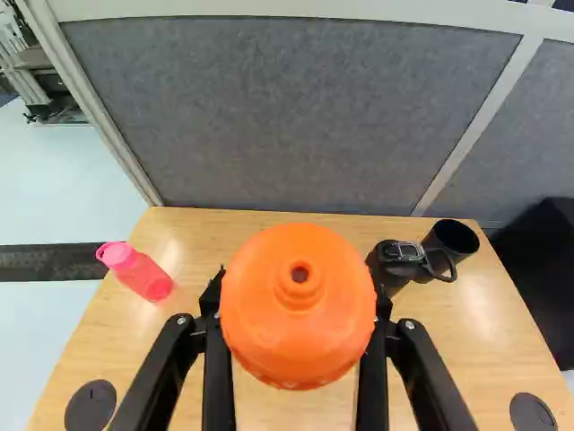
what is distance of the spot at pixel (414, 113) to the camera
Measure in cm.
Looks like 47.0 cm.
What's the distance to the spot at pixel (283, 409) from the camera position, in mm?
Roughly 397 mm.
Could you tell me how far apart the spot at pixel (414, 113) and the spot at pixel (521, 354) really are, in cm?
Around 58.7 cm, point to point.
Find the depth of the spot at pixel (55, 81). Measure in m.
Approximately 2.096 m.
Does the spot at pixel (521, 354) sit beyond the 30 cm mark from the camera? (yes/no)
Yes.
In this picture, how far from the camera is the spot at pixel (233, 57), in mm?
Close to 400 mm.
